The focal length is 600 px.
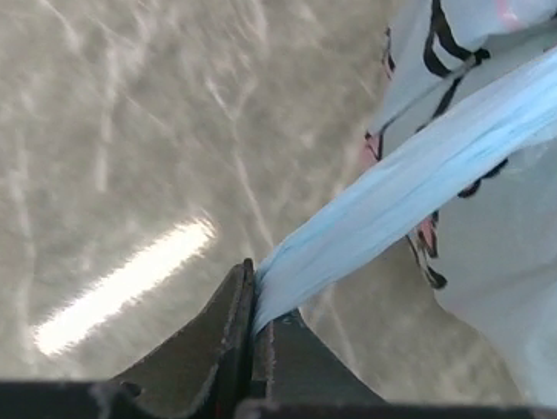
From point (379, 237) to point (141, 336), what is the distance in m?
0.235

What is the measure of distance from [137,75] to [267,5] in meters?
0.086

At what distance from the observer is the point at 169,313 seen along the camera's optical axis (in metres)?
0.331

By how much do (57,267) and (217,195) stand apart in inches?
3.77

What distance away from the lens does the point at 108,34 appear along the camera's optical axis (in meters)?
0.344

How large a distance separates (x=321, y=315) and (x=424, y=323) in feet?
0.193

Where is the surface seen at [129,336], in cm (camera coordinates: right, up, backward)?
(-8.1, -7.0, -32.8)

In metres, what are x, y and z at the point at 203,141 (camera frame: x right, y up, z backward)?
(-0.042, 0.038, -0.341)

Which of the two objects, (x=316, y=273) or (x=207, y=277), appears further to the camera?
(x=207, y=277)

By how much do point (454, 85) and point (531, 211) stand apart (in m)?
0.048

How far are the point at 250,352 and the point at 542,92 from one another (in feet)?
0.271

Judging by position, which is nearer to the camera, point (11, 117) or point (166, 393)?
point (166, 393)

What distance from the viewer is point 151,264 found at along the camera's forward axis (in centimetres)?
33.3

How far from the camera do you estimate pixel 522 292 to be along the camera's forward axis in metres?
0.196

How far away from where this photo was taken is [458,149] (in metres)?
0.123

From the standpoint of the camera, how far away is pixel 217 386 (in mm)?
80

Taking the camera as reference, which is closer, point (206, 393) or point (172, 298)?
point (206, 393)

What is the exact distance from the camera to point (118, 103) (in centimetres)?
34.1

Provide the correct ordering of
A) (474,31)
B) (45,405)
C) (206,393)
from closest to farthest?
(45,405) → (206,393) → (474,31)

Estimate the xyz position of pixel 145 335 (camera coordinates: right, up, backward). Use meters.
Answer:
(-0.073, -0.069, -0.329)

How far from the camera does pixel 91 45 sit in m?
0.343

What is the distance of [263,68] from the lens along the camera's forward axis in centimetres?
34.8

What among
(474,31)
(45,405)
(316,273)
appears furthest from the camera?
(474,31)
